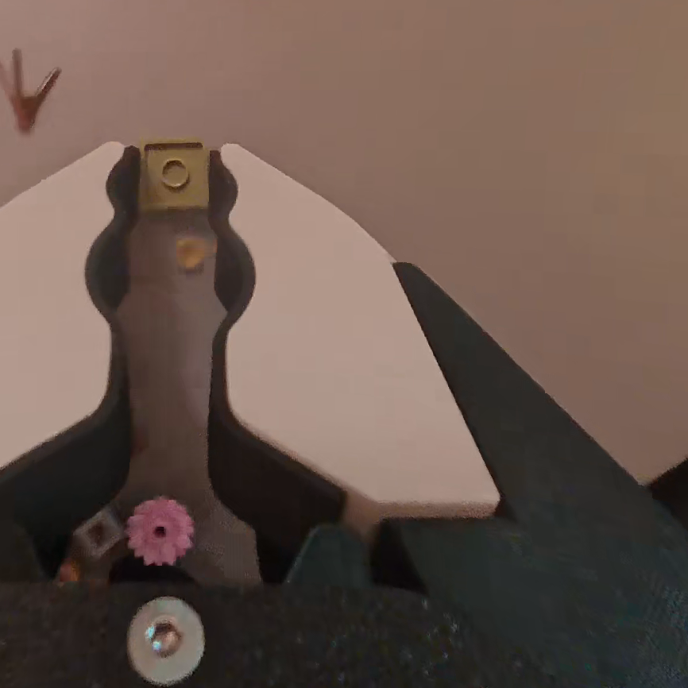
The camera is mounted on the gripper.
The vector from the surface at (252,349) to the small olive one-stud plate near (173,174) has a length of 71 millimetres.
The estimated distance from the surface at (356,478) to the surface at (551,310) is 119 millimetres.
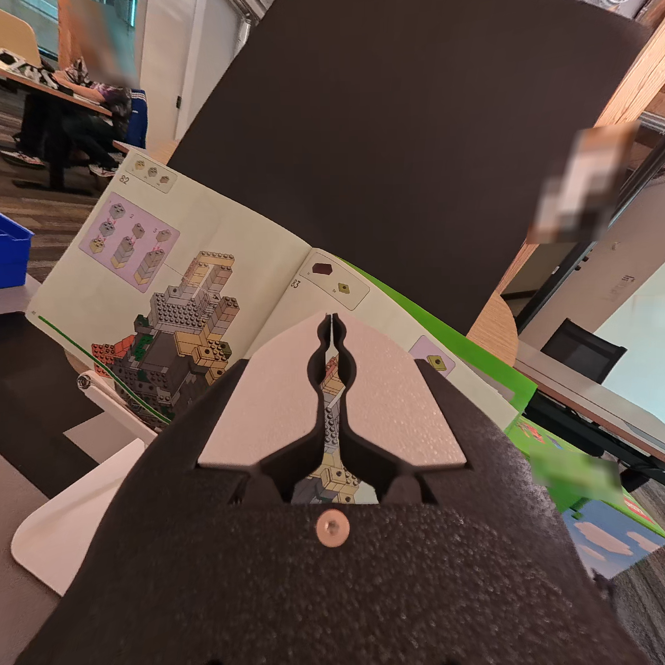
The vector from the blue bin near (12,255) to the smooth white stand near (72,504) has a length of 437 millimetres.
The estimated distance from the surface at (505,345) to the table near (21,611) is 429 millimetres.
